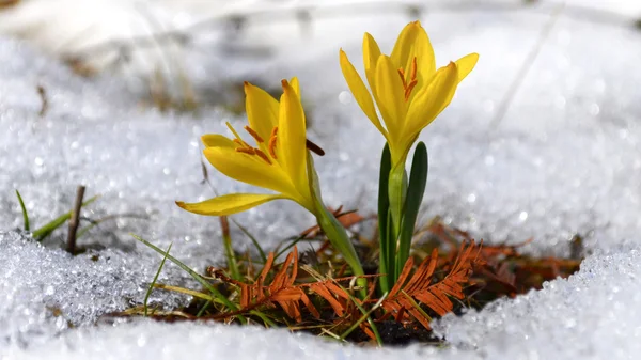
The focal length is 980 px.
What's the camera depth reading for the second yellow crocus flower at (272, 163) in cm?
42.6 cm
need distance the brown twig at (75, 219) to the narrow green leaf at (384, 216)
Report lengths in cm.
15.9 cm
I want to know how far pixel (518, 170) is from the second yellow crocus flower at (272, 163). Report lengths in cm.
26.6 cm
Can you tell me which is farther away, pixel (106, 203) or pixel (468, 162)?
Pixel (468, 162)
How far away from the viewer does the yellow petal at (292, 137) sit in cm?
41.6 cm
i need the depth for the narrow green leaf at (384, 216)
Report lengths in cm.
46.2 cm
